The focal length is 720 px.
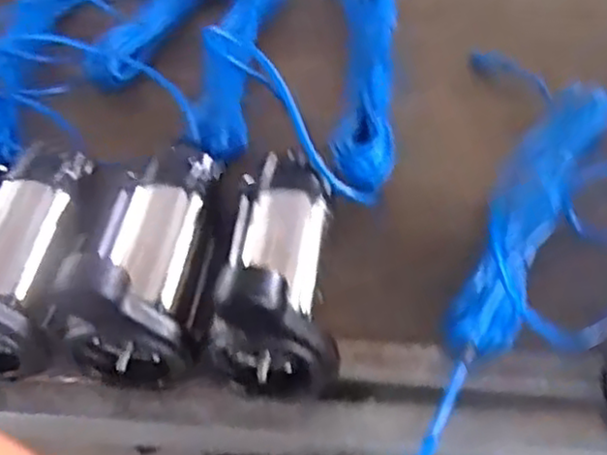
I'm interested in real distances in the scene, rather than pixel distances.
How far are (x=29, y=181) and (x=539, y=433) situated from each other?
21.50 inches

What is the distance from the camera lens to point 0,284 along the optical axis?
26.44 inches

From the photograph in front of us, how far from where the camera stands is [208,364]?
2.188 feet

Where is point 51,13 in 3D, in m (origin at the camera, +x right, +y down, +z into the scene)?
(-0.336, -0.286, 0.980)

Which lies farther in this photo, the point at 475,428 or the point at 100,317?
the point at 475,428

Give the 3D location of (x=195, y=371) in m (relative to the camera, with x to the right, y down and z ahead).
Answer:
(-0.099, 0.132, 0.668)

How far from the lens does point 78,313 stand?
602mm

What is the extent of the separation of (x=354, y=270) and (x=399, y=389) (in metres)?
0.160

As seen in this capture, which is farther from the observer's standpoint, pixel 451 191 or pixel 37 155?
pixel 451 191

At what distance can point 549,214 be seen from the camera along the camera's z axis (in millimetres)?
712

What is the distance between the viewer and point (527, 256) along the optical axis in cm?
70.4

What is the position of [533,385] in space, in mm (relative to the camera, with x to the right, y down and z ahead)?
(213, 146, 658)

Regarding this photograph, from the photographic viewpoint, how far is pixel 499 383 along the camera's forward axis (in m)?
0.666

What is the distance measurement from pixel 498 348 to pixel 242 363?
229 mm

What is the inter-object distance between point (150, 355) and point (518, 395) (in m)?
0.344

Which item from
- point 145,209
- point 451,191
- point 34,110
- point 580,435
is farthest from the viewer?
point 451,191

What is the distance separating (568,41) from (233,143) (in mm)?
490

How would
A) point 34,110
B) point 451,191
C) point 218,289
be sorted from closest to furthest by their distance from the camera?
point 218,289
point 34,110
point 451,191

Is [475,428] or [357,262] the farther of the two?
[357,262]

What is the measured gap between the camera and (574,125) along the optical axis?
0.726 meters

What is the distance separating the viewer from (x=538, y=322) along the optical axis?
64.6 centimetres

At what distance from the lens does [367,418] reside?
0.653 metres

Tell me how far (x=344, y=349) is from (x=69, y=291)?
253 mm
